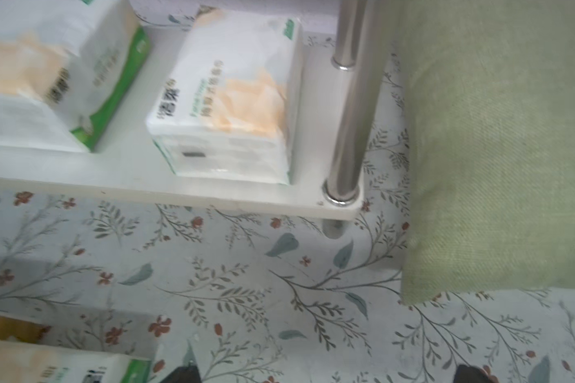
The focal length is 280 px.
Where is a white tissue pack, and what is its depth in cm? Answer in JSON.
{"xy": [221, 118], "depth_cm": 17.5}
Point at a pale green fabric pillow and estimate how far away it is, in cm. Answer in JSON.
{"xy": [564, 85], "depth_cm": 20.1}
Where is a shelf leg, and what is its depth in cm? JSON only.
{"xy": [379, 14], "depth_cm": 11.6}
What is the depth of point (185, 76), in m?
0.186
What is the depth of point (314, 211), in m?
0.224
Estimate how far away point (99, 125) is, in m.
0.225
